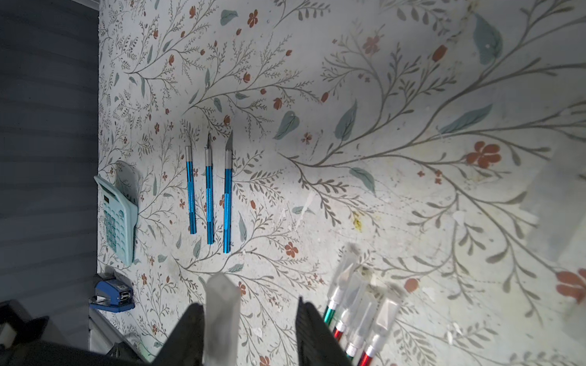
Operator: Give the depth of pixel (68, 20) relative to the camera. Roughly is fine. Spell it out.
Robot: fifty-three centimetres
Operator: How far are pixel (553, 164) and pixel (9, 210) from each other? Roughly is fine. Spell it out.
Robot: eighty centimetres
Operator: I'd like the distance from the camera to pixel (553, 164). Roughly is fine. Spell it out.
Robot: sixteen centimetres
Operator: distance camera pixel (233, 99)
Roughly is fine. Spell it out.
Robot: thirty centimetres
